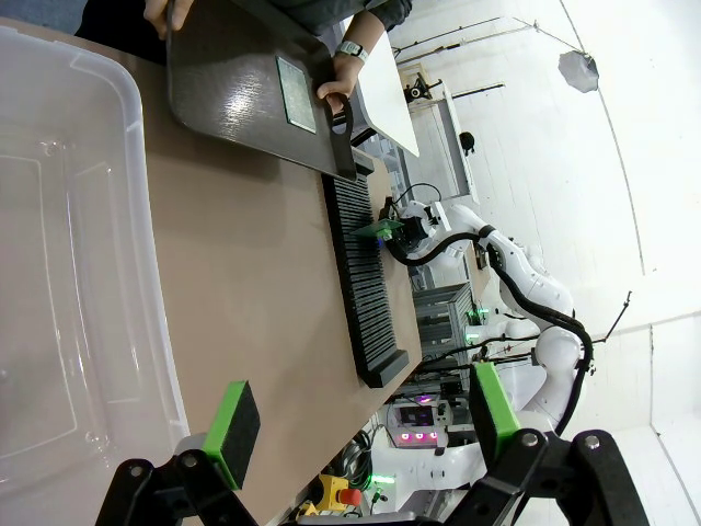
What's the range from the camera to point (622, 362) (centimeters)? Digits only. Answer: 335.9
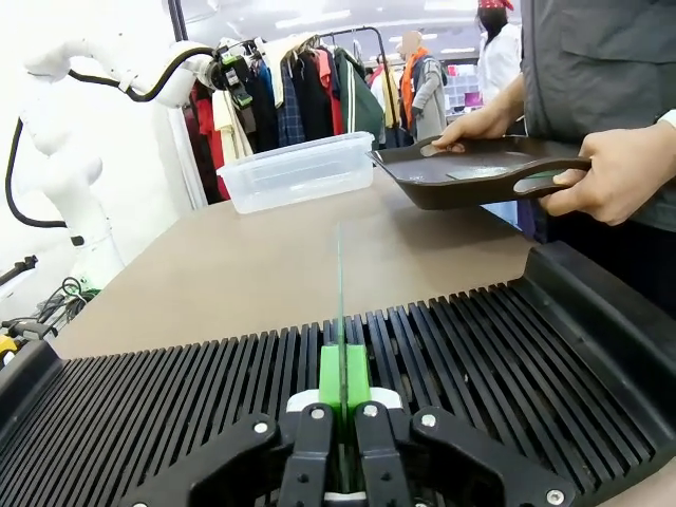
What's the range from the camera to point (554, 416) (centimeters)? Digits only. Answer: 16.0
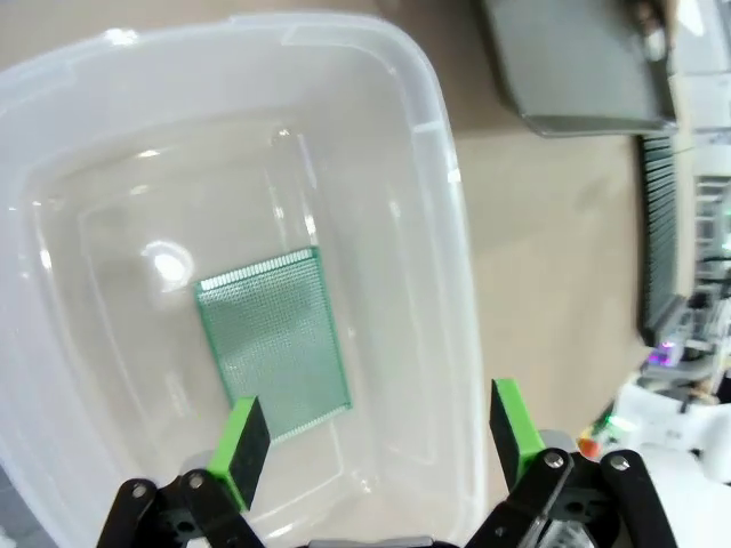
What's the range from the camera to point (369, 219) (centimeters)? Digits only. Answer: 23.8
